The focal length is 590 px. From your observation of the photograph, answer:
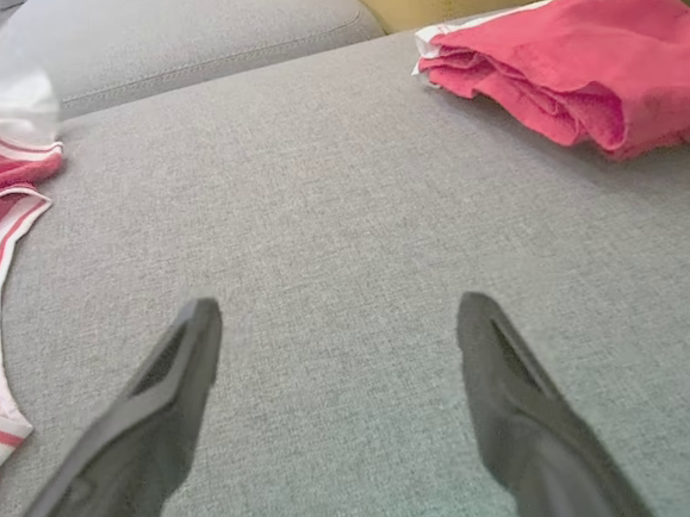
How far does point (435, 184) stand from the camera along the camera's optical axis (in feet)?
0.90

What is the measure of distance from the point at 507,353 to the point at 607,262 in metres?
0.15

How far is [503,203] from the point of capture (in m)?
0.26

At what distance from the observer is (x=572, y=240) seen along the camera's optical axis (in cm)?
23.4

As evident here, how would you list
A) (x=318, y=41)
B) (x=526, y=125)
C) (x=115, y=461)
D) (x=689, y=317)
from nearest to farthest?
(x=115, y=461), (x=689, y=317), (x=526, y=125), (x=318, y=41)

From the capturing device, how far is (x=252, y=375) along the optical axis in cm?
20.3

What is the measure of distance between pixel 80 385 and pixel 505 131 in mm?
229

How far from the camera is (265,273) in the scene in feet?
0.79

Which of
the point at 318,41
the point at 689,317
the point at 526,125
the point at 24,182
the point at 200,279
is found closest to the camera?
the point at 689,317

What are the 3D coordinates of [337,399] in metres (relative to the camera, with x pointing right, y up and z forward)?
(-0.002, -0.047, 0.193)

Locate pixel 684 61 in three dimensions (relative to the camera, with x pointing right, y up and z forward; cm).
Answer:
(15.9, 9.2, 27.6)

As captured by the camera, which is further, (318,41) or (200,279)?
(318,41)

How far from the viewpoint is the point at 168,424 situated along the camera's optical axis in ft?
0.26

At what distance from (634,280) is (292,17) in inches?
22.82

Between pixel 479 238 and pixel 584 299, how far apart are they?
0.158ft

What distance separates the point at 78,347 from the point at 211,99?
0.23m

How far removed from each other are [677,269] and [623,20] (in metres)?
0.17

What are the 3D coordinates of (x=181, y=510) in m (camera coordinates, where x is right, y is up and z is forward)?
(-0.049, -0.075, 0.171)

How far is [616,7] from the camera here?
319mm

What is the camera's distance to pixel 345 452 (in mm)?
179

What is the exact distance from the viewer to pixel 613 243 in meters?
0.23

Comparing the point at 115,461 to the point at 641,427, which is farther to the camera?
the point at 641,427
